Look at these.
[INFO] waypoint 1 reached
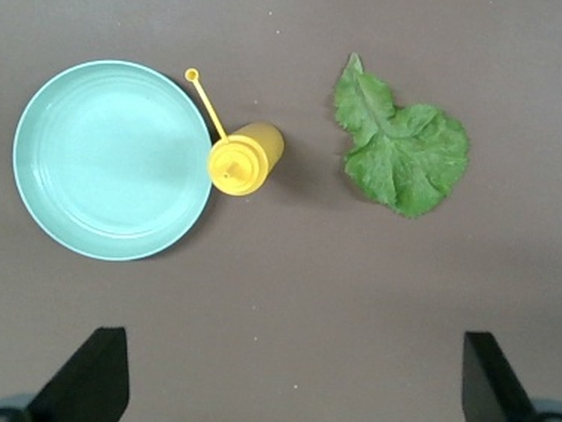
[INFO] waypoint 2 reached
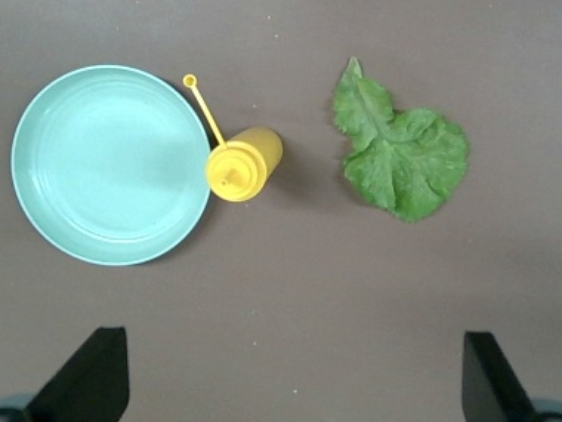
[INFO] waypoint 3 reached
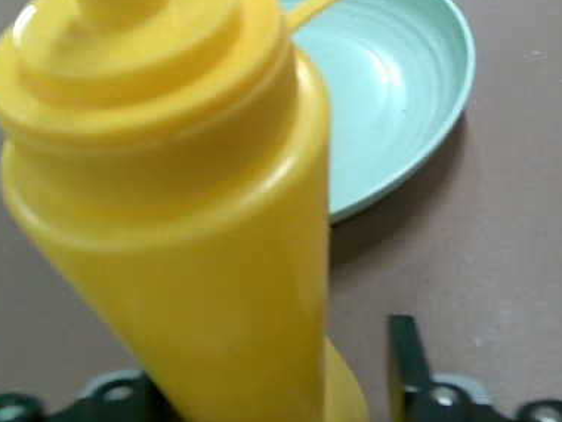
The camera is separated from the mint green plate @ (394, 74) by 277 millimetres.
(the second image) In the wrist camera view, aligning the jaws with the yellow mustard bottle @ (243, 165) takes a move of 58 millimetres to the left and 7 millimetres up.
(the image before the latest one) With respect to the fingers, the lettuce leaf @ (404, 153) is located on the right.
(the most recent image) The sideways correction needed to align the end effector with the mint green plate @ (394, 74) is 39 millimetres to the right.
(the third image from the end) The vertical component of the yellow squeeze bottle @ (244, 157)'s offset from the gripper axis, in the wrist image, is 12 millimetres up.
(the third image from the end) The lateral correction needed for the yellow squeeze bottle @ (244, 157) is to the left.
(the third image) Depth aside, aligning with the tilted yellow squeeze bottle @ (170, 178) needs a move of 9 millimetres to the left and 66 millimetres up.
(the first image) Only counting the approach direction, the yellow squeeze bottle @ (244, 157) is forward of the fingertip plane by 272 millimetres.
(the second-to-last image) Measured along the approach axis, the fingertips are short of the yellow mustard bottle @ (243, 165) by 269 millimetres.
